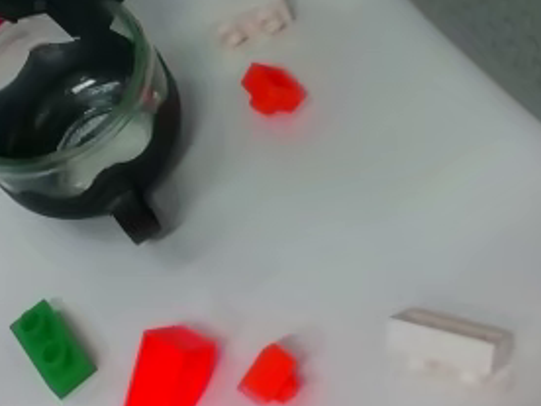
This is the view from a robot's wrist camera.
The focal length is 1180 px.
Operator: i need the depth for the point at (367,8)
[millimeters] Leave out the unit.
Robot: 440
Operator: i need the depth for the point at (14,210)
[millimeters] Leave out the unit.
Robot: 447
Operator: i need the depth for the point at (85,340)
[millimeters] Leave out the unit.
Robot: 406
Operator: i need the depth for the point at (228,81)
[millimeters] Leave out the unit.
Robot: 445
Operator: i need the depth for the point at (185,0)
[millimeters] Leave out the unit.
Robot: 474
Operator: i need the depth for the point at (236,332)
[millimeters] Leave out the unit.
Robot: 389
